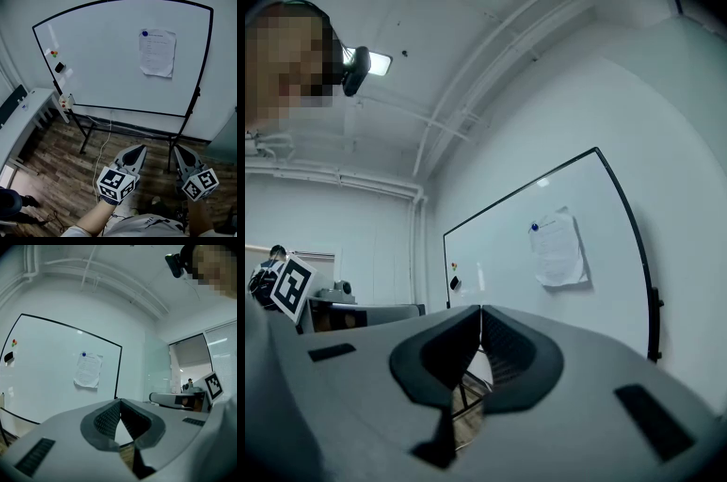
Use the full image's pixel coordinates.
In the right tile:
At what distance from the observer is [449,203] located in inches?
82.58

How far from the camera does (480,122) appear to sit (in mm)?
1547

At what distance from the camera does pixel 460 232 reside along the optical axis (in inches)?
40.97

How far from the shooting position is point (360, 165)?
173.6 centimetres

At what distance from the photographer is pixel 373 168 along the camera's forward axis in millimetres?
1877

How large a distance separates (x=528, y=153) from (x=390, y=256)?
2.230 m

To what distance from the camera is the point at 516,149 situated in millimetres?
1171

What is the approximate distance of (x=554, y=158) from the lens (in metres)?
0.889

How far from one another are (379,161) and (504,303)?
2941 millimetres

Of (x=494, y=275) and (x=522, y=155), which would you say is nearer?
(x=494, y=275)

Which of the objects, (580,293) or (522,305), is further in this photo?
(522,305)

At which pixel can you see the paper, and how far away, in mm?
[558, 249], 539 mm

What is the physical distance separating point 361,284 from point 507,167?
2.318m

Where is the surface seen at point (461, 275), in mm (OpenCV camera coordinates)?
(-169, 244, 981)

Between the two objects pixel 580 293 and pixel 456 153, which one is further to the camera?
pixel 456 153

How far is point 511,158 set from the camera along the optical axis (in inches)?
47.62

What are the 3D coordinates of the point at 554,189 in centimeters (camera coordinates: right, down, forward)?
(30.0, -21.9, 56.3)

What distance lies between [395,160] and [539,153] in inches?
100.63
